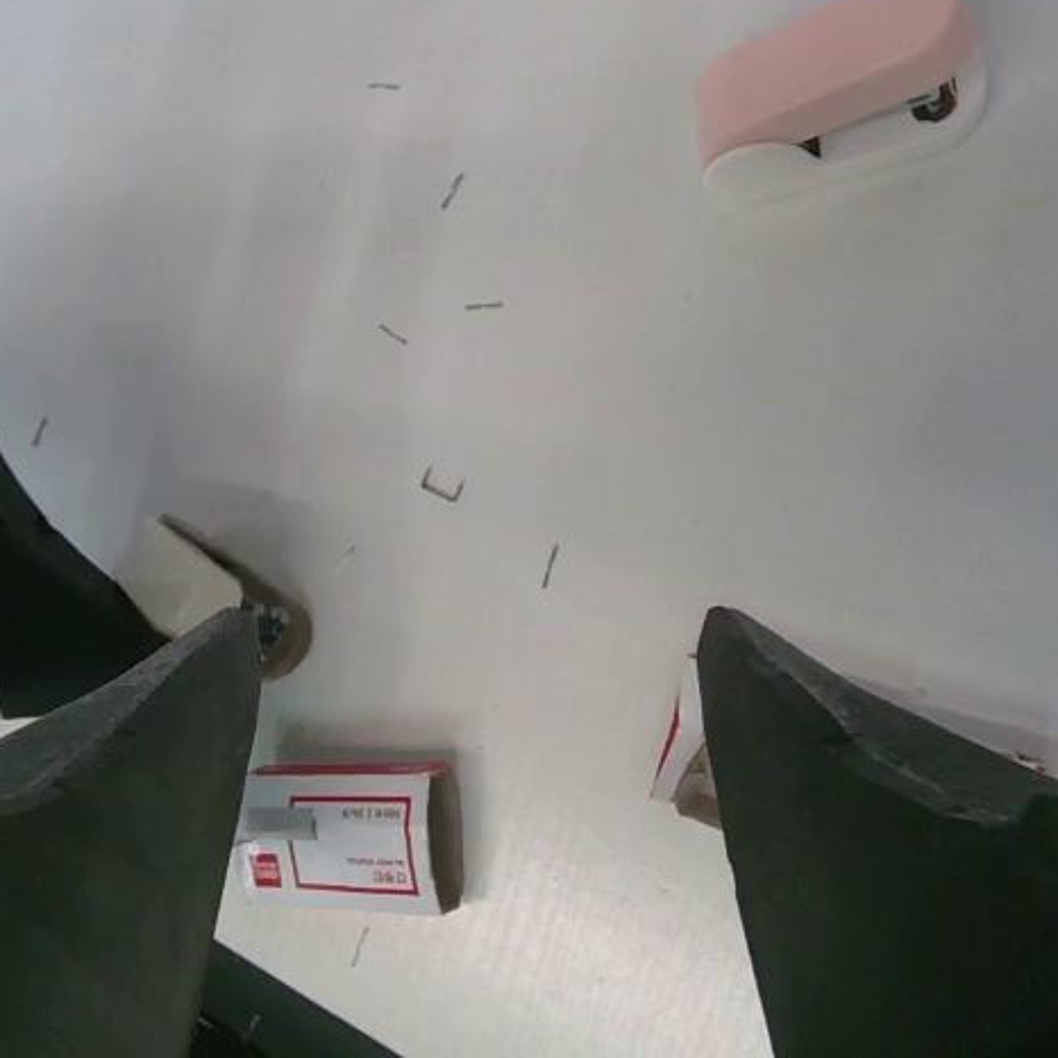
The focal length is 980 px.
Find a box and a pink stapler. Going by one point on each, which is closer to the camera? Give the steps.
Box: pixel (350, 829), depth: about 26.7 cm
Pink stapler: pixel (845, 94), depth: about 21.4 cm
Comparison: 21.4 < 26.7
Closer: pink stapler
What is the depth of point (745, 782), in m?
0.12
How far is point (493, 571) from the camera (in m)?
0.28
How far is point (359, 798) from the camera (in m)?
0.27
